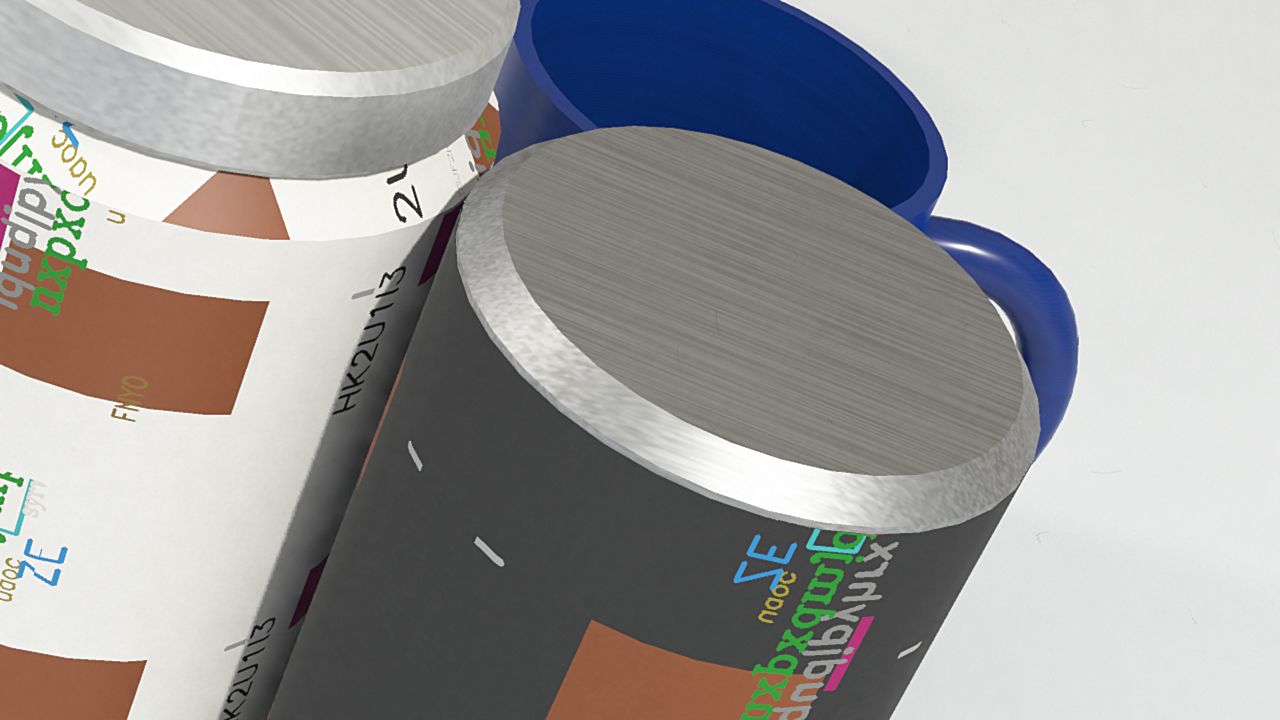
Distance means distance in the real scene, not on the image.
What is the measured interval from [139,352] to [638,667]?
0.228 feet

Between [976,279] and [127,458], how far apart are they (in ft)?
0.488

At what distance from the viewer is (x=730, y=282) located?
32.3 cm

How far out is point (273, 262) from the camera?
31.8cm

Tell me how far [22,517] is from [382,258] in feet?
0.181

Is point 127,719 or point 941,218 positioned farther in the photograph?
point 941,218

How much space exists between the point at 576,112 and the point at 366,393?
62mm

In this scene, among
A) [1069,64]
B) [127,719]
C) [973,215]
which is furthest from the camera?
[1069,64]

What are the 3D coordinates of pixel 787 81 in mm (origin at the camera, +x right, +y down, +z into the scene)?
(24, -45, 443)

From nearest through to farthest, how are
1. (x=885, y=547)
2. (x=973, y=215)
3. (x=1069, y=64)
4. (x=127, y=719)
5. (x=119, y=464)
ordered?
1. (x=885, y=547)
2. (x=119, y=464)
3. (x=127, y=719)
4. (x=973, y=215)
5. (x=1069, y=64)

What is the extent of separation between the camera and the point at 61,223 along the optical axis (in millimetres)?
312

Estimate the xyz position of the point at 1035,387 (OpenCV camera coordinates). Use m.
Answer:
(0.063, 0.004, 0.436)

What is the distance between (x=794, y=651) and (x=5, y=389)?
0.098 metres

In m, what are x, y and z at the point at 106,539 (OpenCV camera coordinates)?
(-0.066, 0.022, 0.339)

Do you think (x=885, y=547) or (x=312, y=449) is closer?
(x=885, y=547)

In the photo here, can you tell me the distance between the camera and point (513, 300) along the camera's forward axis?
0.307m

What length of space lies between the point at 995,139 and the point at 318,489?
30.9 centimetres

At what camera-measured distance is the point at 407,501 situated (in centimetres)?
32.3

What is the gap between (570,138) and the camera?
0.337 meters

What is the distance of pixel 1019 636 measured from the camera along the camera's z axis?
0.479 meters

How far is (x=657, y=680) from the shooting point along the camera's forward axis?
1.021 feet

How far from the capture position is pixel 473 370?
1.014ft

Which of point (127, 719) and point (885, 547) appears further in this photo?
point (127, 719)
